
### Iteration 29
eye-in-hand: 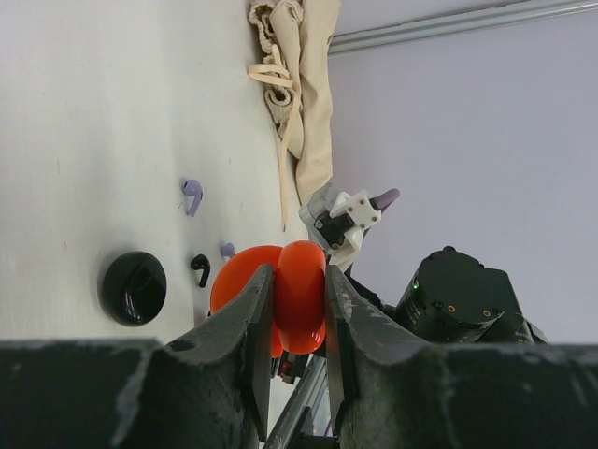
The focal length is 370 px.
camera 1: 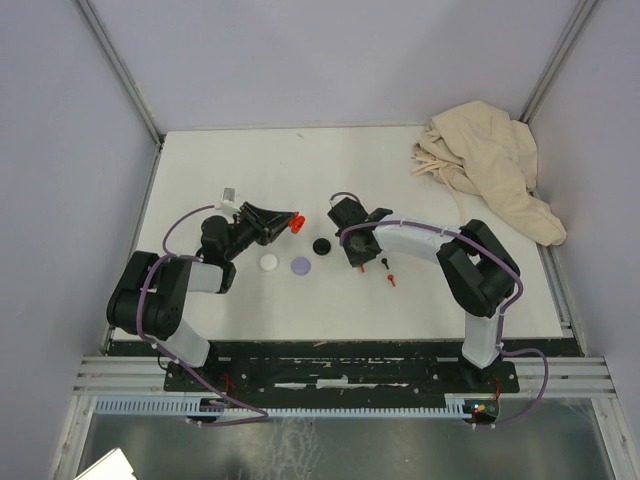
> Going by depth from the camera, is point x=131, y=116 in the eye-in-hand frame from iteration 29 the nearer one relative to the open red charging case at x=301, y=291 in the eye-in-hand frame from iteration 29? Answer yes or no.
no
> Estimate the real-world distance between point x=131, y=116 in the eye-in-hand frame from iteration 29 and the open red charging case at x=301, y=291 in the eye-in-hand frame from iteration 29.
Just about 20.5 cm.

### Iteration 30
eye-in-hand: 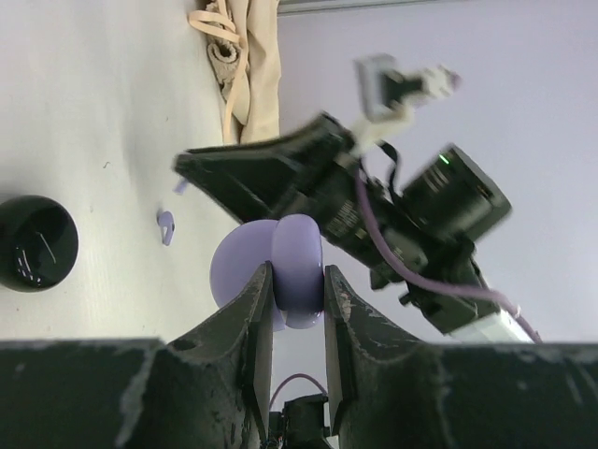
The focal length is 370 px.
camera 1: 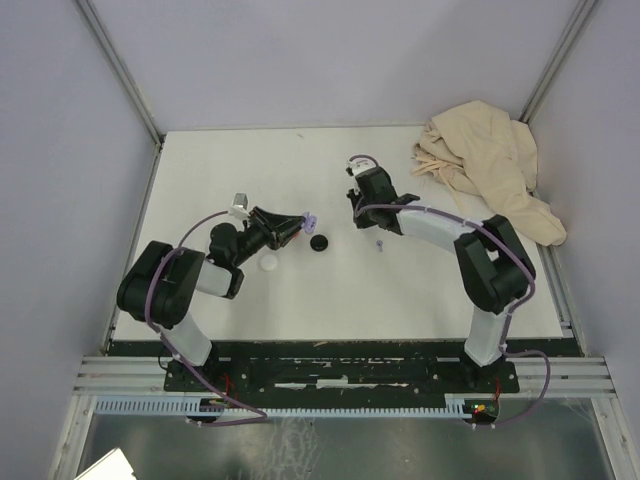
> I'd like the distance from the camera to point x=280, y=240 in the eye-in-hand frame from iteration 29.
Depth: 60.4 cm.
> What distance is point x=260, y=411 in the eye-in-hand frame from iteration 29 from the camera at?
Roughly 9.6 cm.
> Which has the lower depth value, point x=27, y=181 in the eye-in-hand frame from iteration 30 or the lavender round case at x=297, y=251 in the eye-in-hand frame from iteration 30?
the lavender round case at x=297, y=251 in the eye-in-hand frame from iteration 30
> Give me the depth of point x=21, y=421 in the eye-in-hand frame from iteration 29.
Its depth is about 3.0 cm.
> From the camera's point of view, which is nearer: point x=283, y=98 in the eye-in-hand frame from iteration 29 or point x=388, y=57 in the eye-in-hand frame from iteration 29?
Point x=283, y=98 in the eye-in-hand frame from iteration 29, I think.
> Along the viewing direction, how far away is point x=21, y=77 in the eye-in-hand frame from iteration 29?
Looks like 18.3 cm.
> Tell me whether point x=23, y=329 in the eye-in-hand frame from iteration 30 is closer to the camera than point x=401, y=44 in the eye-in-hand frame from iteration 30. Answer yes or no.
yes
